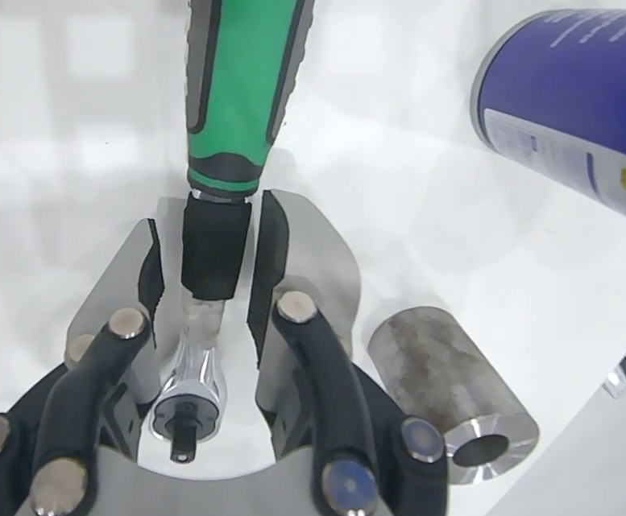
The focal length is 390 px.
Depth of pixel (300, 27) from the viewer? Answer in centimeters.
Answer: About 8.4 centimetres.
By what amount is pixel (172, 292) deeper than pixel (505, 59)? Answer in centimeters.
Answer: About 3.5 centimetres.
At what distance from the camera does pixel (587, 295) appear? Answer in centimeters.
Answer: About 18.8 centimetres.
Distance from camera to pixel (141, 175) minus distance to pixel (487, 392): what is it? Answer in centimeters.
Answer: About -2.1 centimetres.
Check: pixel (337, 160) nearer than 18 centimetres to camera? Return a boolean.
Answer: True
